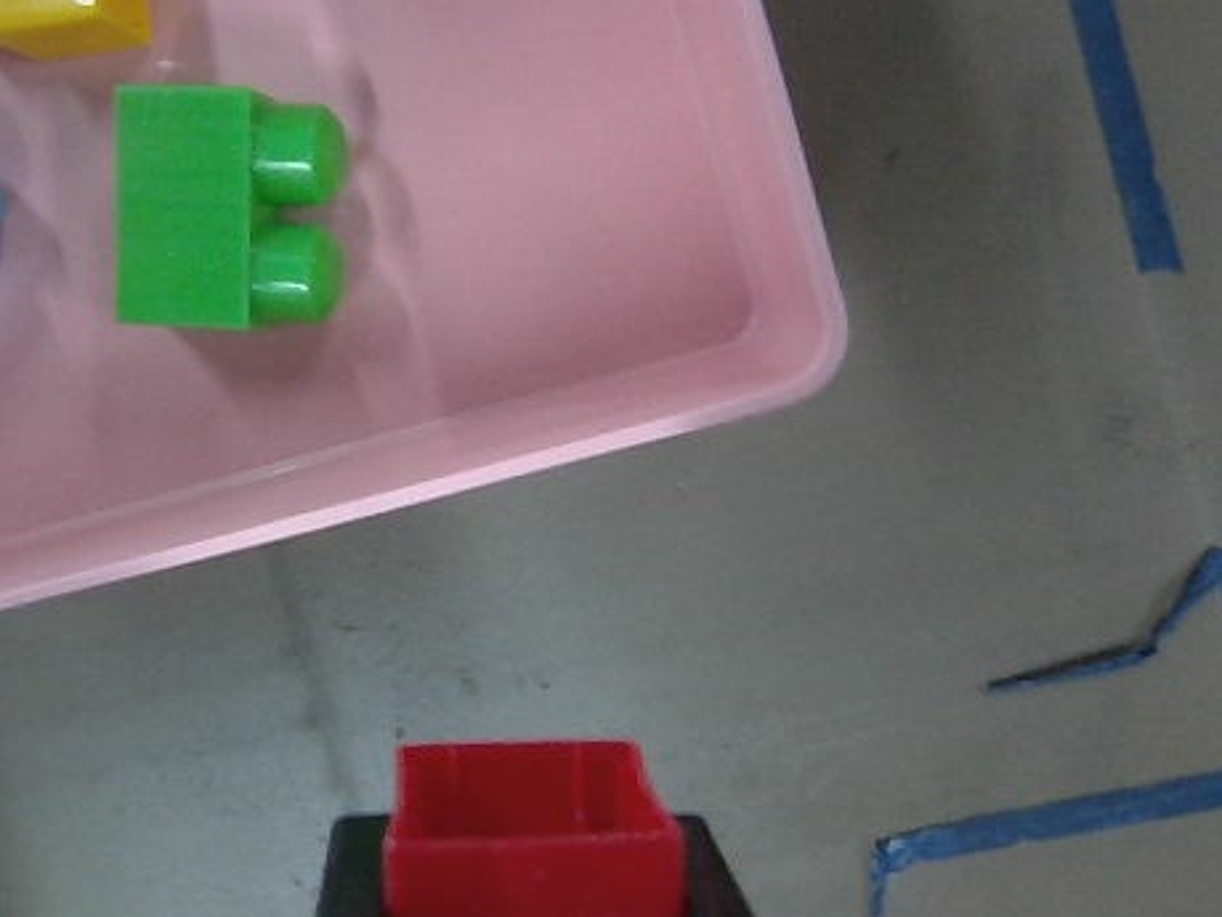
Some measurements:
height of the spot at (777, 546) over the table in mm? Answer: about 0 millimeters
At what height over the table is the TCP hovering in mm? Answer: about 196 millimeters
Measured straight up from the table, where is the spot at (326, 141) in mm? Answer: about 25 millimeters
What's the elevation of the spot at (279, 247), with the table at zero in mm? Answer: about 32 millimeters
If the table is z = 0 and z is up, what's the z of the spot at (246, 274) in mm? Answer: about 35 millimeters
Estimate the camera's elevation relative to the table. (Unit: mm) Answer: about 347 millimeters
